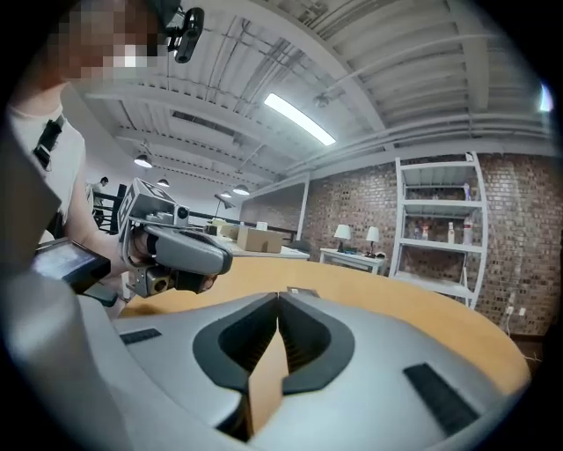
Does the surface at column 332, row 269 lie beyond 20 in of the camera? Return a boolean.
true
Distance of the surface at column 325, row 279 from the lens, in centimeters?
approximately 50.7 cm
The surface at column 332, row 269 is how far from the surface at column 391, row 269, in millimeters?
approximately 1047 mm
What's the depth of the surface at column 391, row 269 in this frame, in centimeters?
approximately 113.2 cm
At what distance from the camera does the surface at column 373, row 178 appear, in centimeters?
approximately 200.3 cm
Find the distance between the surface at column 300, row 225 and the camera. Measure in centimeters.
approximately 326.3 cm
